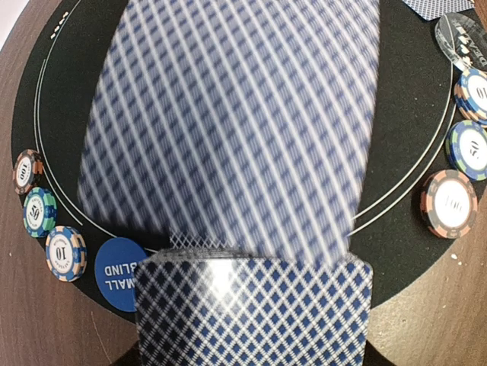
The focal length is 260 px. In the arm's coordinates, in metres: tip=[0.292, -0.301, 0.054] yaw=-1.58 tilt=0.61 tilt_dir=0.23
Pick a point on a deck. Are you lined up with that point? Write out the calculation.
Deck: at (255, 313)
Where the gripper would land, going straight down: (252, 323)
Offset right in the image ≈ 0.007 m
Offset up in the image ≈ 0.016 m
Image right, in the arm's axes = (cos(yaw), sin(yaw)) = (cos(-1.58), sin(-1.58)) = (-0.009, -1.000)
Image up, in the arm's axes = (-sin(yaw), cos(yaw)) = (1.000, -0.009)
Move = offset right × image right + offset up × image up = 0.007 × (-0.009, -1.000) + 0.016 × (1.000, -0.009) = (0.016, -0.007) m
Goal = tip + move = (0.292, -0.301) + (0.016, -0.007) = (0.308, -0.308) m
Length of the move = √(0.016² + (-0.007)²) = 0.017 m
Lined up (within 0.02 m)? 0.017 < 0.02, so yes
